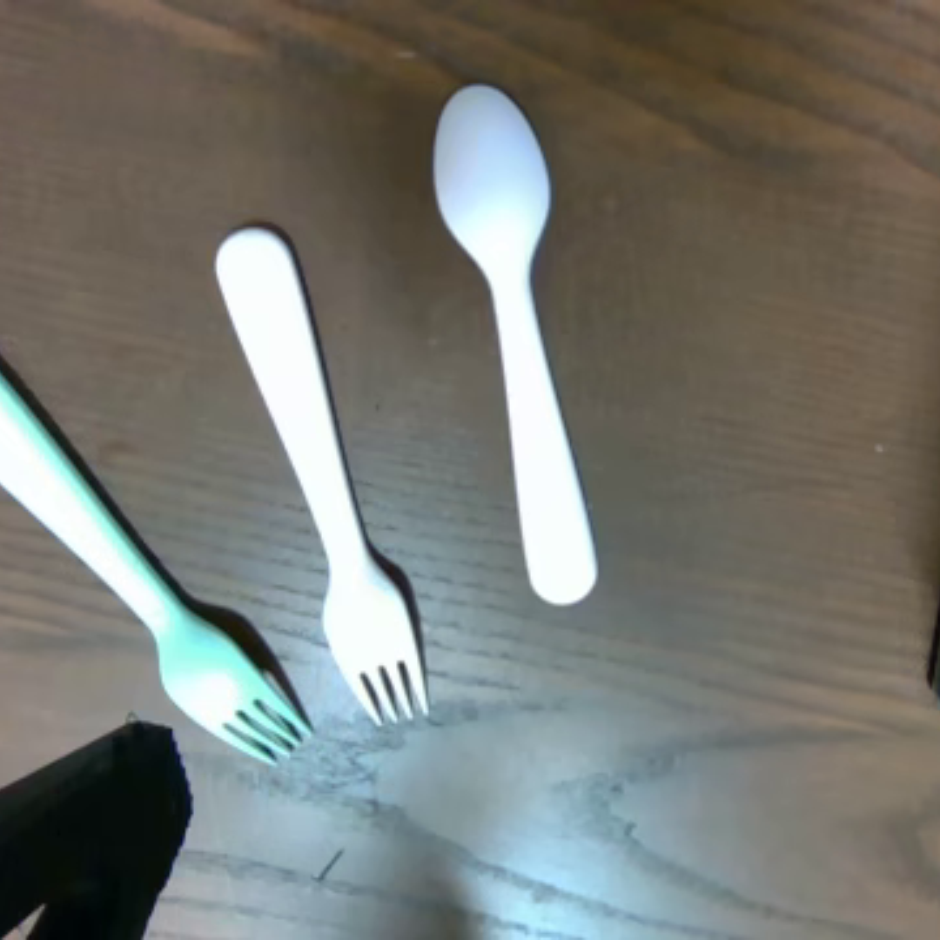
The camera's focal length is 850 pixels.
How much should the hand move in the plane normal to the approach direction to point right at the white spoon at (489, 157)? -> 23 mm left / 45 mm up
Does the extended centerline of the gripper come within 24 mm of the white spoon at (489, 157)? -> no
